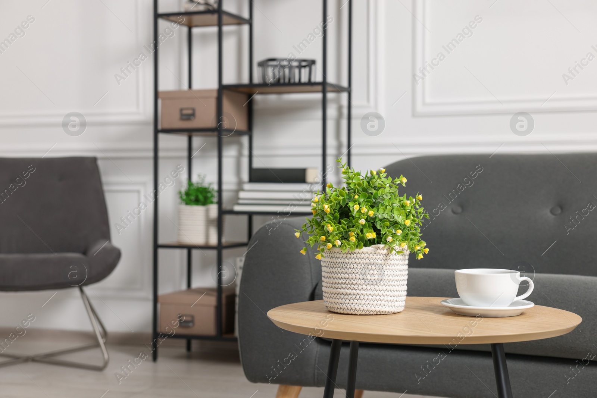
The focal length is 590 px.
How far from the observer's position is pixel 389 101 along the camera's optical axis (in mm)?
2693

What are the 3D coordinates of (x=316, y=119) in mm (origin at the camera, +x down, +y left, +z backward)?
(-380, -85, -2816)

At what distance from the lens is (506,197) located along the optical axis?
7.02 ft

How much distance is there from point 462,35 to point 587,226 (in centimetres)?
102

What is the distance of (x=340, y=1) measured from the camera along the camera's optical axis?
2.75 metres

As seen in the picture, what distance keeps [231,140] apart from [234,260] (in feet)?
1.96

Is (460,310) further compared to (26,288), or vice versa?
(26,288)

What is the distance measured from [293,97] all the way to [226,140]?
397mm

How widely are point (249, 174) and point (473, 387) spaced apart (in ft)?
5.34

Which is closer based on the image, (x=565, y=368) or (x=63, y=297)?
(x=565, y=368)

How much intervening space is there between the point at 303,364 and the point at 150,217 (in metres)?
1.65

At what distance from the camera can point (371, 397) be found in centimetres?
208

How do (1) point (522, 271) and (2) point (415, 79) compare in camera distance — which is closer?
(1) point (522, 271)

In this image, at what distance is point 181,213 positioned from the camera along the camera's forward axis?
271cm

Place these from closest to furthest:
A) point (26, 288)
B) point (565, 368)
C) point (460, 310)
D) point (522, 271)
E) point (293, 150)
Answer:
point (460, 310)
point (565, 368)
point (522, 271)
point (26, 288)
point (293, 150)

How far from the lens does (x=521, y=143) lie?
2.50 m

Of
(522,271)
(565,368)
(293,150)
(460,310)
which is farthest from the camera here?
(293,150)

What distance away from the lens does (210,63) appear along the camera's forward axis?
296cm

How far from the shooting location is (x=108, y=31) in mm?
3098

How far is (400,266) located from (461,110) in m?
1.68

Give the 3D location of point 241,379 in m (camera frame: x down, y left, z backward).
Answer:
(0.72, 0.23, -2.34)

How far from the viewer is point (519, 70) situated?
251 centimetres

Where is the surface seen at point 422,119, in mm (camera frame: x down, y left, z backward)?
(-359, -557, -2646)
